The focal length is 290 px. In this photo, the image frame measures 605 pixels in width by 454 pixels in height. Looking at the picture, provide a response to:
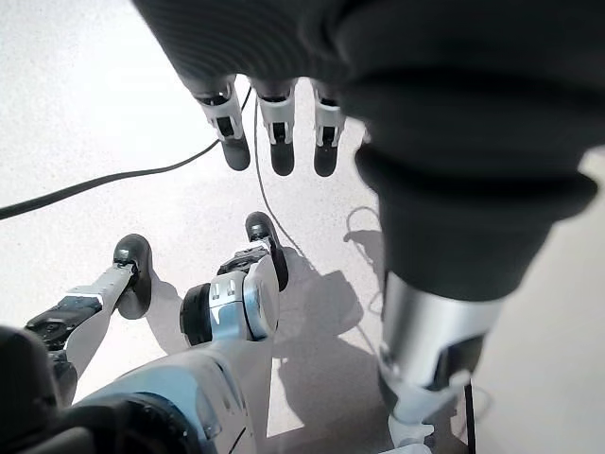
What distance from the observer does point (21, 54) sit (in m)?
0.594

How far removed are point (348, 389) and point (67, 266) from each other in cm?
72.8

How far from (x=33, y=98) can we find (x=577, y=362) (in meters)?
1.121

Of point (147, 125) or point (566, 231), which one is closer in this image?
point (566, 231)

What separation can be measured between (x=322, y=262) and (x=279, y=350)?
0.252 metres

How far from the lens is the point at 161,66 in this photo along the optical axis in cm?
61.3

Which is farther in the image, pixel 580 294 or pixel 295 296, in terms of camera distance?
pixel 295 296

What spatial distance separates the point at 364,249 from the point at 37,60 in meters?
0.798

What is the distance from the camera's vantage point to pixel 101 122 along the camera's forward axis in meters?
0.625

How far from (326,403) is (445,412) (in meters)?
0.311

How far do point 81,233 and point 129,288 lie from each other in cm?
19.7

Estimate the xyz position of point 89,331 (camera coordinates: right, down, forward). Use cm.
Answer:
(-28.3, 11.5, 40.3)

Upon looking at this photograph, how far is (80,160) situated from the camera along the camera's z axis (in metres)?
0.634

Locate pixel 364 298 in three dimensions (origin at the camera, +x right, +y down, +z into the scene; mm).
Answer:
(170, 125, 720)

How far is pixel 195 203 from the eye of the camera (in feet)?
2.177

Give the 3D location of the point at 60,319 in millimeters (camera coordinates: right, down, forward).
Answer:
(-301, 92, 377)

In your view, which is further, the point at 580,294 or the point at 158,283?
the point at 158,283

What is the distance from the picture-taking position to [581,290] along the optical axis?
1.449 feet

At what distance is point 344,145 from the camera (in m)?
0.678

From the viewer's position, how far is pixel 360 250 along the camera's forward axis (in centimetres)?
70.8

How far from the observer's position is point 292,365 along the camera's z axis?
0.740 metres
